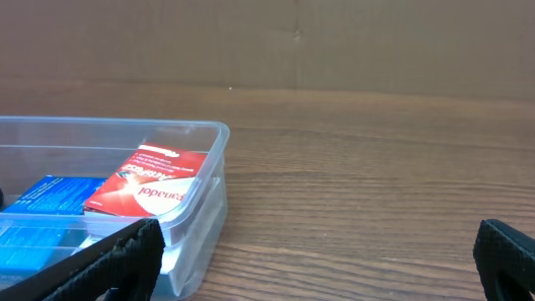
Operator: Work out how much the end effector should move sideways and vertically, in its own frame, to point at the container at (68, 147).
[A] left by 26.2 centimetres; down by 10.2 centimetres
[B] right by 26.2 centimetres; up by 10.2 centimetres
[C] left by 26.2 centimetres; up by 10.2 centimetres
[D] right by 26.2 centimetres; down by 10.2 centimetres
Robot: [A] left by 26.2 centimetres; down by 10.2 centimetres
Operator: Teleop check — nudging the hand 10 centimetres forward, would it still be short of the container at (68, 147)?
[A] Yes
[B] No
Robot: [A] Yes
